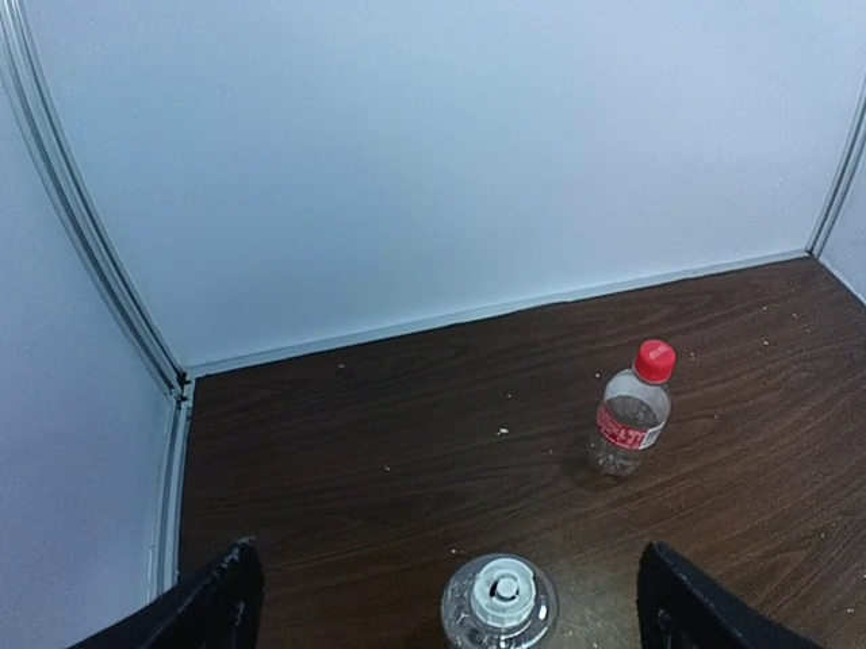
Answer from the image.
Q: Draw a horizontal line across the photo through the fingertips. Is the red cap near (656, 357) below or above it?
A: above
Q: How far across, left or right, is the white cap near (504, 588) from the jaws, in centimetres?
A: 2.6 centimetres to the right
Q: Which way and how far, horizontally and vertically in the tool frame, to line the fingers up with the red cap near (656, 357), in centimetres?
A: 15.8 centimetres to the right, 5.9 centimetres down
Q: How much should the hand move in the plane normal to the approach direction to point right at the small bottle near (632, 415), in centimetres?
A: 15.1 centimetres to the right, 11.6 centimetres down
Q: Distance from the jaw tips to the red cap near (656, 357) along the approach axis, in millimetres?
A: 226 millimetres
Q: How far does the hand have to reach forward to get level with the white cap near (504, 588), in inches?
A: 2.5 inches
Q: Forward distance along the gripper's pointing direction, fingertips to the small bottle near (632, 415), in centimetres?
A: 23.1 centimetres
